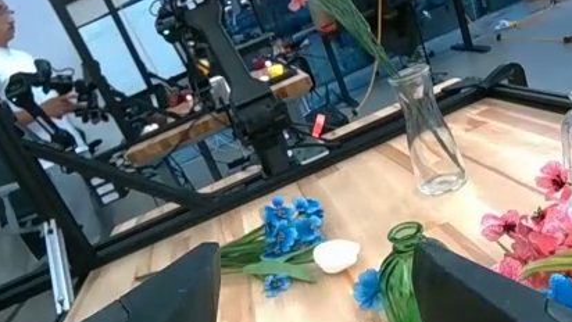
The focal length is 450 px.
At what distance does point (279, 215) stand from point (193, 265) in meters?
0.382

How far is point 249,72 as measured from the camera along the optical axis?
69.9 centimetres

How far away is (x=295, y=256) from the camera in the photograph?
44.3 cm

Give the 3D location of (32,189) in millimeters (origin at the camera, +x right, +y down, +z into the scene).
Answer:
(-361, 41, 639)

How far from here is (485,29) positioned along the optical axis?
12.672 ft

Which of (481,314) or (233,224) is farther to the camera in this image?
(233,224)

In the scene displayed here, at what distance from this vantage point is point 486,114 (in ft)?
1.912

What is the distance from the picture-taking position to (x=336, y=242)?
433 millimetres

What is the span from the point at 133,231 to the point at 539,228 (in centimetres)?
54.2

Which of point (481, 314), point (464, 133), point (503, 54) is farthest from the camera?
point (503, 54)

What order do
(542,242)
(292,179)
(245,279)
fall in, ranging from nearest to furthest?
(542,242)
(245,279)
(292,179)

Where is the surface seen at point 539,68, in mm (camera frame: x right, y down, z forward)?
(1509, -548, 2712)

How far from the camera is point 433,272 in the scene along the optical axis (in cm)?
9.3

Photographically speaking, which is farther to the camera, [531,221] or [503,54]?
[503,54]

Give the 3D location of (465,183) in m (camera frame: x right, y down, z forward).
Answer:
(0.180, 0.023, 0.452)

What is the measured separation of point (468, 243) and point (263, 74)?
0.451 metres

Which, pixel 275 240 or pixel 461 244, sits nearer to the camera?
pixel 461 244

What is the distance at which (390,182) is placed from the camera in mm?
509

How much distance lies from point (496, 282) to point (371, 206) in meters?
0.403

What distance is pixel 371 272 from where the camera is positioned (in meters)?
0.357

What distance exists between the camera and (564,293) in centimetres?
23.8

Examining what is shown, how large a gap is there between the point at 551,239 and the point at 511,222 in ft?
0.093
